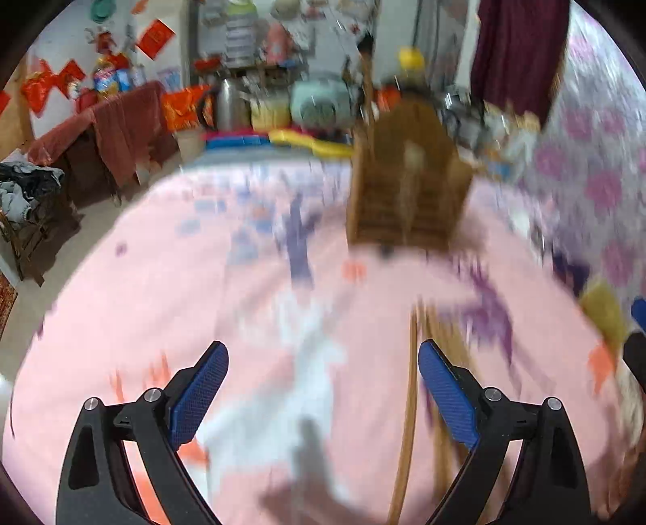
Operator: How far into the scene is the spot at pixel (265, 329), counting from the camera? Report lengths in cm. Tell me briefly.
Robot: Looks like 21.2 cm.
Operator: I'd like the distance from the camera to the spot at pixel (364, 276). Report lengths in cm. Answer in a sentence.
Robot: The camera is 27.5 cm from the spot at pixel (364, 276).
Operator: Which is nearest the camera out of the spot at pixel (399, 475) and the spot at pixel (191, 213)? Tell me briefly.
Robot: The spot at pixel (399, 475), it seems.
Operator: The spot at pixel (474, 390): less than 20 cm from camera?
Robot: Yes
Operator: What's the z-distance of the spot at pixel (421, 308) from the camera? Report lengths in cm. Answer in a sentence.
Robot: Its depth is about 24.7 cm.
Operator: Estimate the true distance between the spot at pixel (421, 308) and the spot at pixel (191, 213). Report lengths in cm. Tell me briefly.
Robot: Around 35.8 cm.
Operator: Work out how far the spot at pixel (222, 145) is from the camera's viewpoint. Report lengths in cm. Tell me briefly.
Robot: Depth: 77.5 cm.
